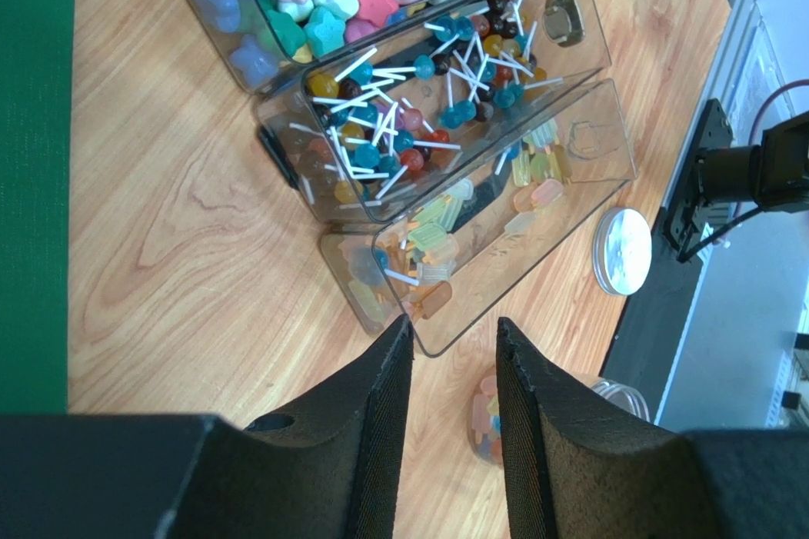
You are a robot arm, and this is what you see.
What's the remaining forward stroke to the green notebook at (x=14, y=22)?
Ignoring sideways offset, the green notebook at (x=14, y=22) is ahead of the fingertips along the gripper's pointing direction by 11.5cm.
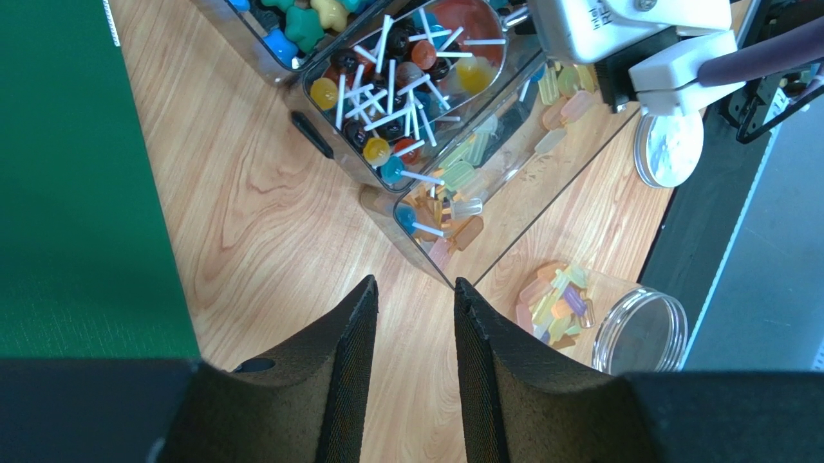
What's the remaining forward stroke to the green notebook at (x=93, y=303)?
Ignoring sideways offset, the green notebook at (x=93, y=303) is ahead of the fingertips along the gripper's pointing direction by 3.2cm.
